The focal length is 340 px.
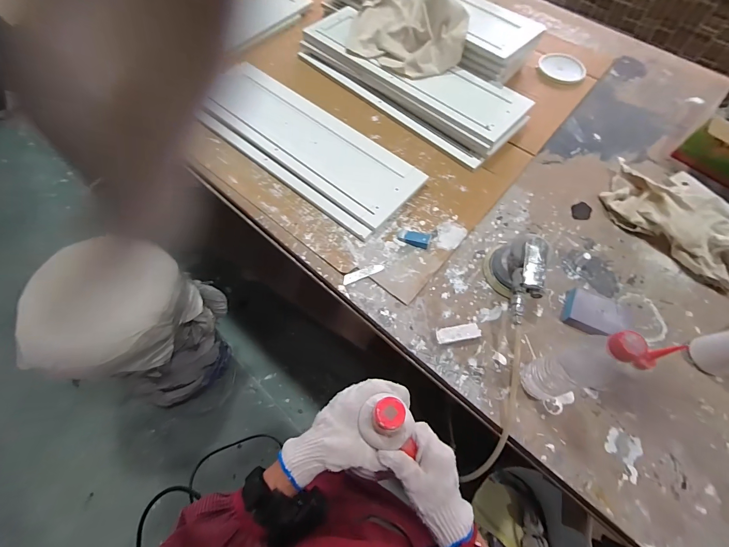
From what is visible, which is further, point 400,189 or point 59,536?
point 59,536

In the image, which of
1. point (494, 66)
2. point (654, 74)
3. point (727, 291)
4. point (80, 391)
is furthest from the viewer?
point (80, 391)

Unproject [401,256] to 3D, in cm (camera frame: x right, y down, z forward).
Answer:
(7.2, -3.4, 65.2)

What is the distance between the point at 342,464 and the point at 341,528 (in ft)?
0.257

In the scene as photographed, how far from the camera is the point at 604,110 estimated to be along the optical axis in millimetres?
879

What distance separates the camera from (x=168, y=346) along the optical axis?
870 millimetres

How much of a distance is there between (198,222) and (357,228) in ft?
3.459

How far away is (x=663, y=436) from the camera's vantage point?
52.6 centimetres

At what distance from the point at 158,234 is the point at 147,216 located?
90 mm

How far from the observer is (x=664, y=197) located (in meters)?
0.654

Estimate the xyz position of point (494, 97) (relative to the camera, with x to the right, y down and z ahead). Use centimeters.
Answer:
(30.1, -40.8, 78.0)

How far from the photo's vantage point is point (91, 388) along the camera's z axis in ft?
4.080

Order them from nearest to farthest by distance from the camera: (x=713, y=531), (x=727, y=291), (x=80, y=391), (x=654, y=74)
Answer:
(x=713, y=531) < (x=727, y=291) < (x=654, y=74) < (x=80, y=391)

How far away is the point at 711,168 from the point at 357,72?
0.846m

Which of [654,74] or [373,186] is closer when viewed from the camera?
[373,186]

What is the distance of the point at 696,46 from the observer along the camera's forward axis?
1.429m

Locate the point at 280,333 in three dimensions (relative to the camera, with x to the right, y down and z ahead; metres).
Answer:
(-0.353, 0.251, 1.410)

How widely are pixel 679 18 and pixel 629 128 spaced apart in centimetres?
112.4

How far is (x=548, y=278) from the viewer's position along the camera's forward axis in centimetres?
65.2

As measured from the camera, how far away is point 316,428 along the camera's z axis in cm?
39.0

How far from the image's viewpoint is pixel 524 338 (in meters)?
0.592

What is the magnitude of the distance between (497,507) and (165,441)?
1.115 meters

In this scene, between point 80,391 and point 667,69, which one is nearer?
point 667,69
